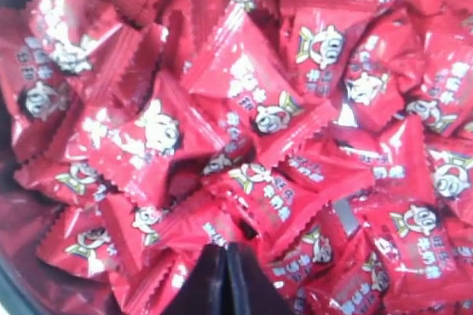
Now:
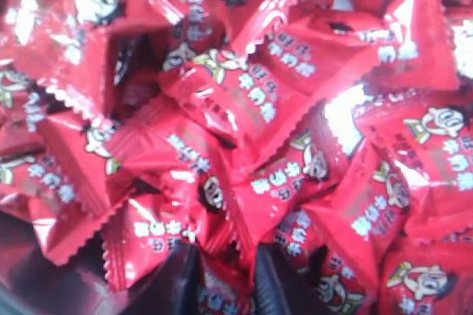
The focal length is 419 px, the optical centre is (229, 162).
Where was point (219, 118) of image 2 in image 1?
[246, 214]
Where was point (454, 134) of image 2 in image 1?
[427, 233]
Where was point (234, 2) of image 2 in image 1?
[265, 134]
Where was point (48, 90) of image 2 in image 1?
[113, 184]
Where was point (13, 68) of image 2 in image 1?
[87, 164]
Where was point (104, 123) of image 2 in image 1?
[156, 212]
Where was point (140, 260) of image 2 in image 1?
out of view
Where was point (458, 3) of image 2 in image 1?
[439, 134]
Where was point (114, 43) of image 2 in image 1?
[172, 163]
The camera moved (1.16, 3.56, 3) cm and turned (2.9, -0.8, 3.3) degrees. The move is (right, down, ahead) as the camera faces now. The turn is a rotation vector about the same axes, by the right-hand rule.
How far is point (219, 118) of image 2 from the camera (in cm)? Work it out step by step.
Same point in image 1: (246, 214)
Lens distortion: small
Without the rotation = (246, 214) rotated by (-2.9, 0.8, -3.3) degrees = (256, 234)
Parallax in y = 234 - 118 = 116 px
Pixels from centre = 234 - 162 = 72 px
Depth = (focal length * move down - pixels from centre * move ahead) / parallax = (419 * 3.56 - 72 * 3) / 116 = (1491.64 - 216) / 116 = 1275.64 / 116 = 11.0 cm
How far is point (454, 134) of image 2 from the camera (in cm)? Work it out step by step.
Same point in image 1: (427, 233)
Lens distortion: small
Without the rotation = (427, 233) rotated by (-2.9, 0.8, -3.3) degrees = (441, 244)
Parallax in y = 244 - 134 = 110 px
Pixels from centre = 244 - 162 = 82 px
Depth = (focal length * move down - pixels from centre * move ahead) / parallax = (419 * 3.56 - 82 * 3) / 110 = (1491.64 - 246) / 110 = 1245.64 / 110 = 11.3 cm
